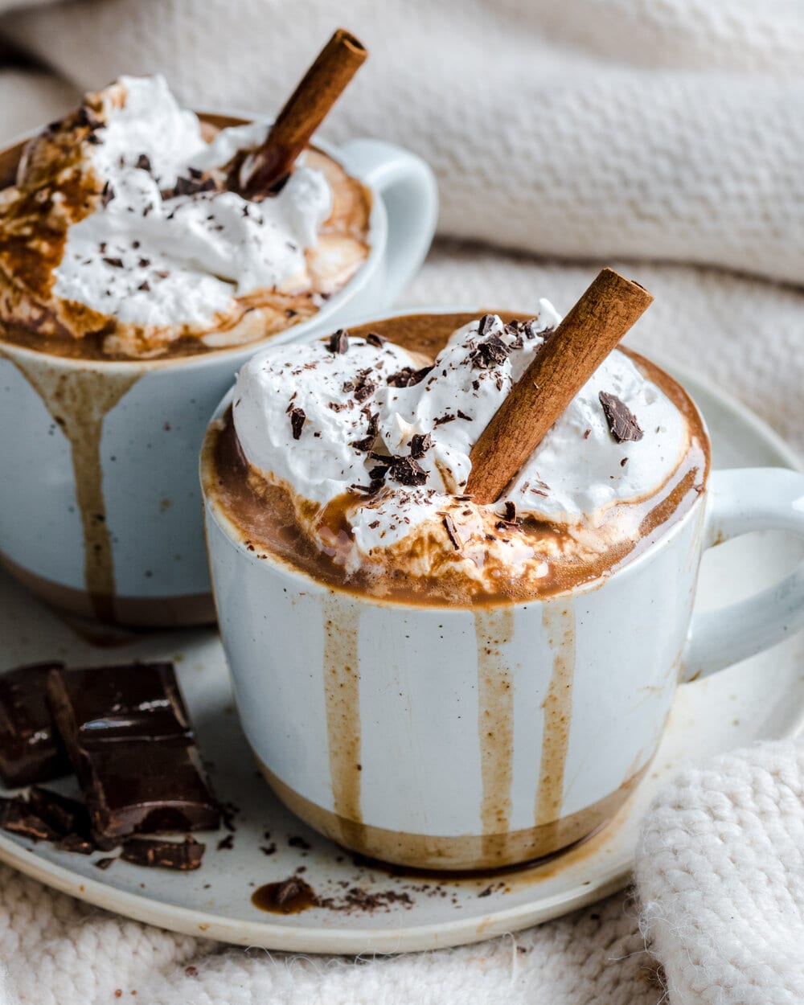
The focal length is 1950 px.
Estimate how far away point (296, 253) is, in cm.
40.0
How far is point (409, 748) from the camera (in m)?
0.34
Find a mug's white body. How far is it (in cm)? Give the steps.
Position in the image: (455, 703)
Opposite edges: (238, 703), (672, 699)
Apparent size = sqrt((672 - 238)^2 + (703 - 699)^2) = 434 px
Physical size: about 7.6 cm
Distance from the camera = focal length * physical size / apparent size = 1950 * 7.6 / 434 = 34.1 cm
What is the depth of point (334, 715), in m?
0.34
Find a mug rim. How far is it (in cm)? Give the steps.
Position in the image: (440, 608)
Opposite edges: (207, 511), (686, 523)
Apparent size = sqrt((686 - 207)^2 + (523 - 511)^2) = 479 px
Physical size: about 8.1 cm
Distance from the camera = focal length * physical size / apparent size = 1950 * 8.1 / 479 = 33.0 cm
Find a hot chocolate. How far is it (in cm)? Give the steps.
Position in the image: (408, 465)
Opposite edges: (207, 453), (706, 473)
Apparent size = sqrt((706 - 207)^2 + (473 - 453)^2) = 499 px
Physical size: about 8.6 cm
Distance from the camera = focal length * physical size / apparent size = 1950 * 8.6 / 499 = 33.6 cm
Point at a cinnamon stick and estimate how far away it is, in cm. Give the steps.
Position in the image: (554, 381)
Opposite edges: (469, 494), (628, 280)
Apparent size = sqrt((628 - 469)^2 + (494 - 280)^2) = 267 px
Physical size: about 4.6 cm
Distance from the camera = focal length * physical size / apparent size = 1950 * 4.6 / 267 = 33.6 cm
